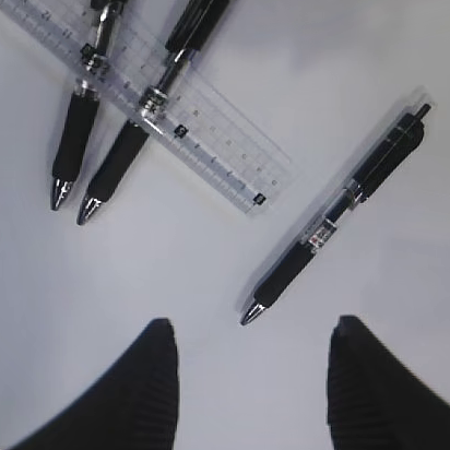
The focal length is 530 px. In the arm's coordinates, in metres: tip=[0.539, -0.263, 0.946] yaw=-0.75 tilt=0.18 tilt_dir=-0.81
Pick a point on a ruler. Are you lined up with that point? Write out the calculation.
Ruler: pixel (224, 163)
Spot straight below the gripper: (188, 145)
Error right in the picture: about 0.017 m
Error up in the picture: about -0.010 m
Picture right, in the arm's axes = (cos(yaw), sin(yaw)) = (cos(-0.75), sin(-0.75)) = (0.732, -0.682)
Picture up, in the arm's axes = (-sin(yaw), cos(yaw)) = (0.682, 0.732)
Move = error right * picture right + error up * picture up = 0.017 * (0.732, -0.682) + (-0.010) * (0.682, 0.732) = (0.006, -0.019) m
New position = tip + move = (0.539, -0.263) + (0.006, -0.019) = (0.545, -0.282) m
Distance to move = sqrt(0.006^2 + (-0.019)^2) = 0.01992 m
Lined up (within 0.02 m)? 0.01992 < 0.02, so yes
